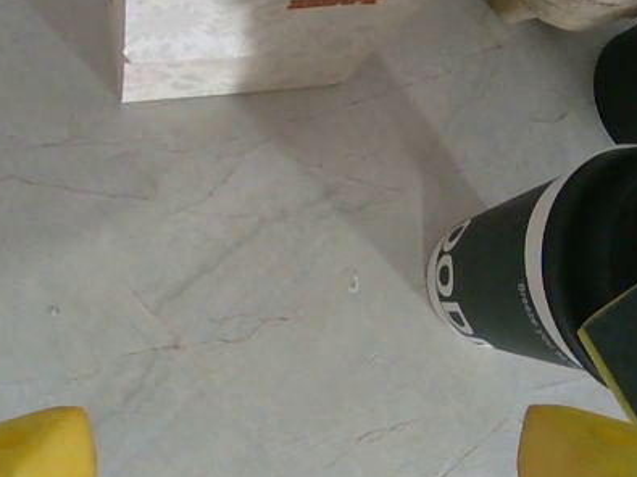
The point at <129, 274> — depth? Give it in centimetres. 27.9 centimetres
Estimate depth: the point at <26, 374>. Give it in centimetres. 26.2 centimetres
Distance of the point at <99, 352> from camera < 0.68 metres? yes
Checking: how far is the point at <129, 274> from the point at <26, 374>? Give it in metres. 0.058 metres
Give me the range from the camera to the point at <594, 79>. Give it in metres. 0.371 metres
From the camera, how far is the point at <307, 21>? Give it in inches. 9.3 inches
